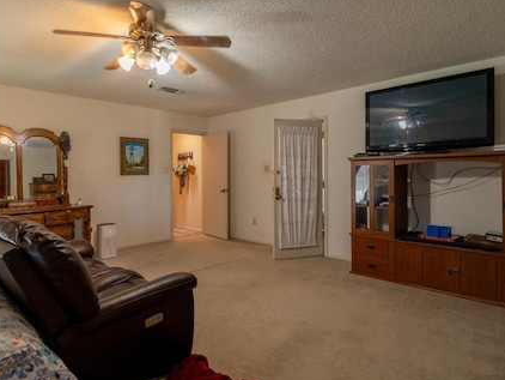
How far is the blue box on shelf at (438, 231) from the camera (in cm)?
317.8
